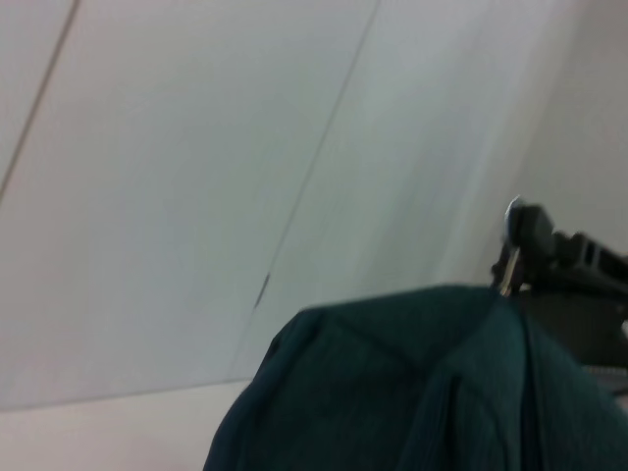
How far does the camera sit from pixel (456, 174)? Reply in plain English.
Along the camera's viewing axis, pixel (456, 174) is 110.5 cm out.
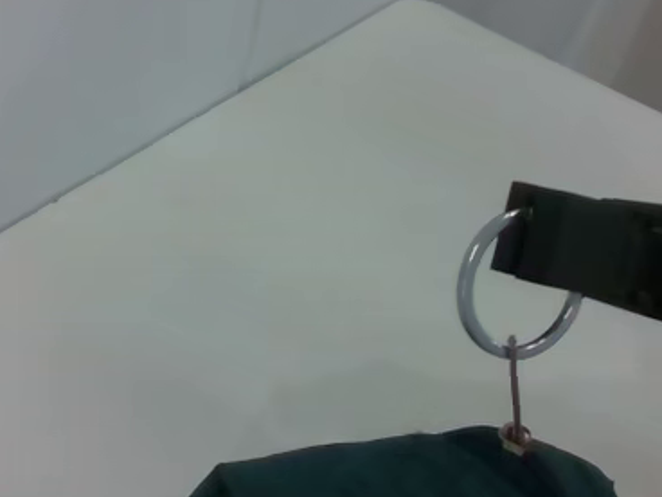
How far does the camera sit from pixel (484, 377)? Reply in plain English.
Along the camera's viewing axis, pixel (484, 377) is 51.1 cm out.
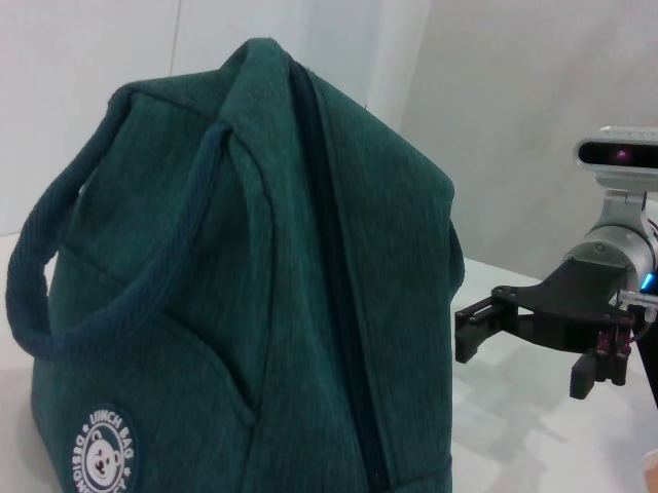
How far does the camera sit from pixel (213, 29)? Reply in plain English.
Along the camera's viewing axis, pixel (213, 29) is 72.9 cm out.
